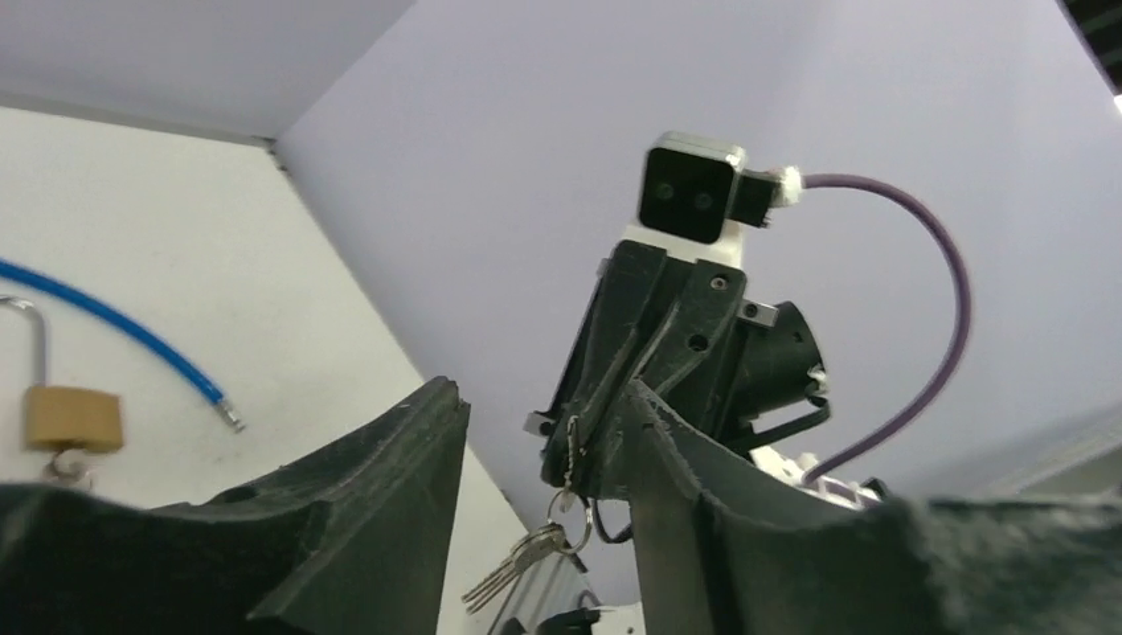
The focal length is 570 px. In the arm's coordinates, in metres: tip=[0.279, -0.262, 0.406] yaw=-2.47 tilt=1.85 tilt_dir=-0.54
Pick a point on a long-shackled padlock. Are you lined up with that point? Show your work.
Long-shackled padlock: pixel (72, 416)
Going straight down, the gripper lands: below the picture
Gap right in the picture ≈ -0.102 m
Gap up in the picture ≈ 0.210 m
Picture right, in the arm's axes = (cos(yaw), sin(yaw)) = (cos(-2.47), sin(-2.47)) = (-0.783, -0.622)
Picture up, in the arm's axes = (-sin(yaw), cos(yaw)) = (0.622, -0.783)
Move = gap right × picture right + gap up × picture up = -0.102 × (-0.783, -0.622) + 0.210 × (0.622, -0.783) = (0.210, -0.101) m
Goal = tip + move = (0.279, -0.262) + (0.210, -0.101) = (0.489, -0.363) m
Length of the move = √(0.210² + (-0.101)²) = 0.233 m
Lined up (within 0.02 m)? 0.233 ≥ 0.02, so no
